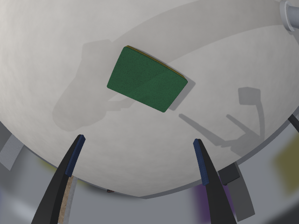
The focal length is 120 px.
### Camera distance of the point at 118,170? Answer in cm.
It's roughly 41.1 cm from the lens.

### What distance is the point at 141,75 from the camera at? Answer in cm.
The depth is 16.6 cm.

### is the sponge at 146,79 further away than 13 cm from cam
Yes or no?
yes

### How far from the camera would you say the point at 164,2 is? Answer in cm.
About 11.8 cm.

